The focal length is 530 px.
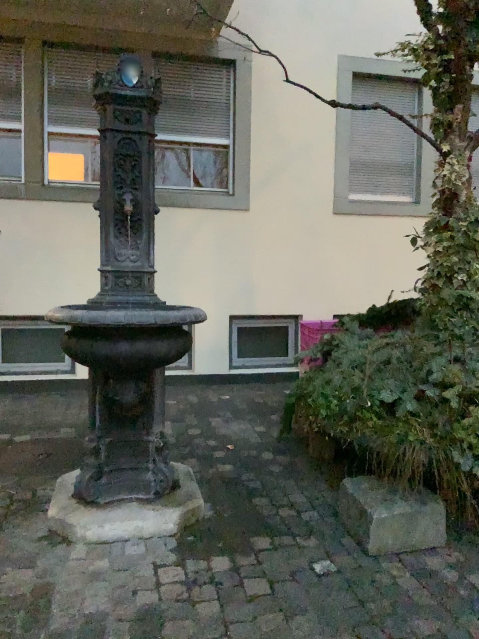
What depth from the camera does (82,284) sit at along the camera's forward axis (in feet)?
15.9

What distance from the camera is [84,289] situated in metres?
4.86

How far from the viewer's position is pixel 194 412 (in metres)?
4.18

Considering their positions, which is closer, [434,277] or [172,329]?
[172,329]

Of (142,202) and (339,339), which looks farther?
(339,339)

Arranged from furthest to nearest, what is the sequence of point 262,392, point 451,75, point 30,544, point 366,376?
point 262,392
point 451,75
point 366,376
point 30,544

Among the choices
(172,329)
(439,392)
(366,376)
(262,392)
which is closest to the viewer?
(172,329)

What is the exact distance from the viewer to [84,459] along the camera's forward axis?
2.53 m

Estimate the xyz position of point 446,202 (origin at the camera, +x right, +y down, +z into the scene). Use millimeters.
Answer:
(1238, -656, 3164)

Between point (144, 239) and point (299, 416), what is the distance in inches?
57.2

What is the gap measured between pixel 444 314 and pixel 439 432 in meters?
0.81

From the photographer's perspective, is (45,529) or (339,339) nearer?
(45,529)

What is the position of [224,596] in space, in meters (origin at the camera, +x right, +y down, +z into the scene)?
(-0.05, 1.05, 1.97)

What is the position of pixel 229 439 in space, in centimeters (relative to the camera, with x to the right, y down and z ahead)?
(-6, 86, 361)

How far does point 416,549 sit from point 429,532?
0.09m

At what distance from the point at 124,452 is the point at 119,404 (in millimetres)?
403

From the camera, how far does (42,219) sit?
4762mm

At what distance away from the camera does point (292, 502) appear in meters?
2.74

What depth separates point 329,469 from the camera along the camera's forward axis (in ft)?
10.2

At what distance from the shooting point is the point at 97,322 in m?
2.02

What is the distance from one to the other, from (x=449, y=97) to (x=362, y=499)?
2248 millimetres

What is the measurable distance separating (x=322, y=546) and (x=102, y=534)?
956mm

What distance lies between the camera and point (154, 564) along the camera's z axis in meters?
2.15
